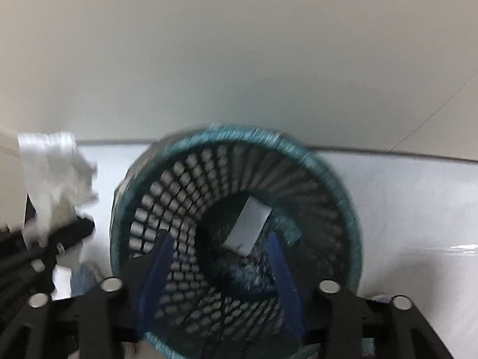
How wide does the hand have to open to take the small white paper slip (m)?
0.052
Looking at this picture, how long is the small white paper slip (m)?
0.107
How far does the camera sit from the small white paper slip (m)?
0.480
